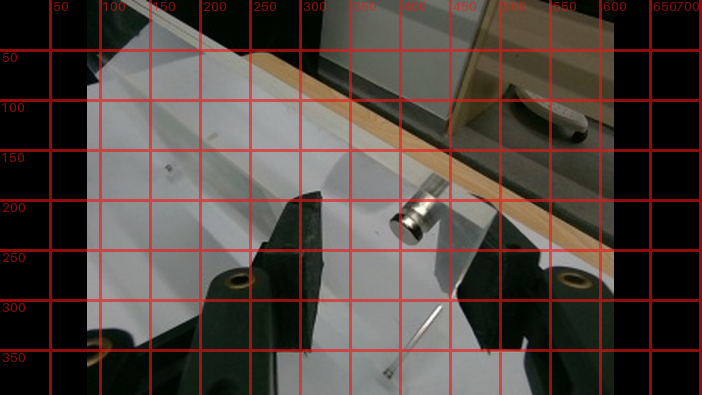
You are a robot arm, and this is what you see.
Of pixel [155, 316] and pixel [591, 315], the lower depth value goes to pixel [591, 315].
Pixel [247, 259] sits 12.8 in from the camera.
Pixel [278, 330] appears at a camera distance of 3.1 in.
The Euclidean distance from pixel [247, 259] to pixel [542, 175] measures 56.7 in.
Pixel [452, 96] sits 58.2 in from the camera.
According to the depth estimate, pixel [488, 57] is 52.2 in from the camera.
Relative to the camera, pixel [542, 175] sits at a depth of 57.3 in.
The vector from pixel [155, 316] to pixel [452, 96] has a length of 56.1 in.
